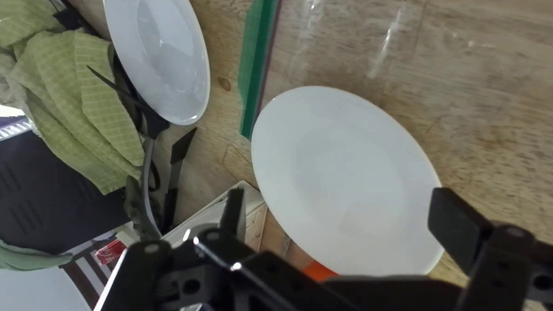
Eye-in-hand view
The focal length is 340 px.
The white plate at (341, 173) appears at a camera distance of 267 millimeters.
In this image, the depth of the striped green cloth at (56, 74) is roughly 452 millimeters.
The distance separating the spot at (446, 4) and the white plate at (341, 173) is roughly 133 millimeters.
